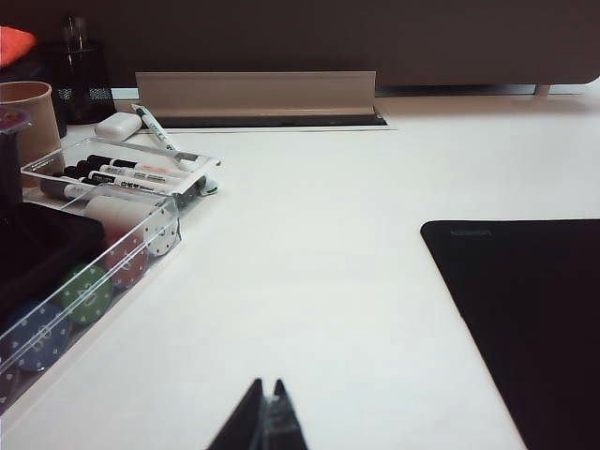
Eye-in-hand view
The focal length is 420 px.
(1) Tell me the distance from the camera to the spot at pixel 492,252. Measure in cm.
Solution: The image puts the spot at pixel 492,252 at a depth of 36.0 cm.
(2) Which of the spot at pixel 212,259 and the spot at pixel 400,24 is at the greater distance from the camera?
Solution: Comparing the spot at pixel 212,259 with the spot at pixel 400,24, the object at greater depth is the spot at pixel 400,24.
(3) What's the distance from my viewpoint to the spot at pixel 360,37? Measure in cm.
Solution: The spot at pixel 360,37 appears at a camera distance of 66.4 cm.
